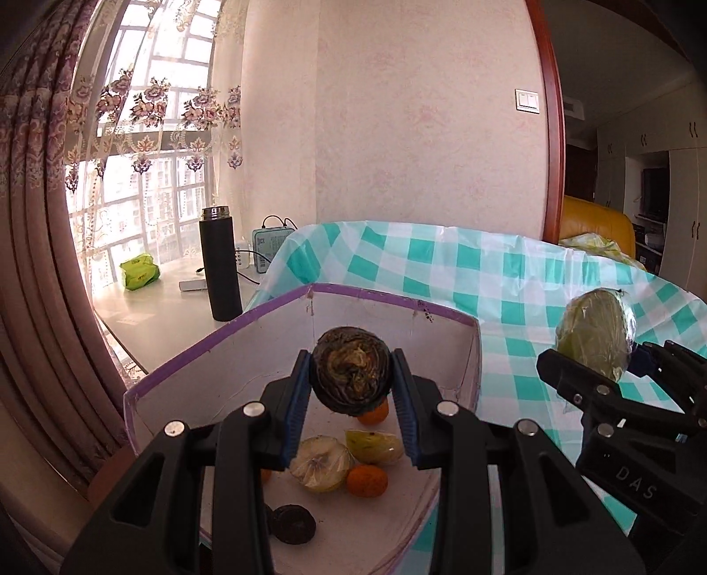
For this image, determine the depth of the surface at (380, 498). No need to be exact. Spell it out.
twenty-one centimetres
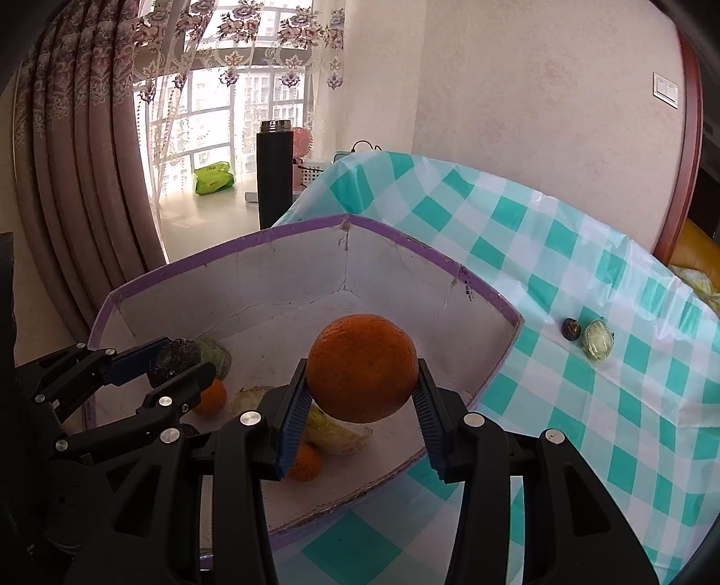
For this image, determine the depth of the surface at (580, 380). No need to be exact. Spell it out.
twenty-eight centimetres
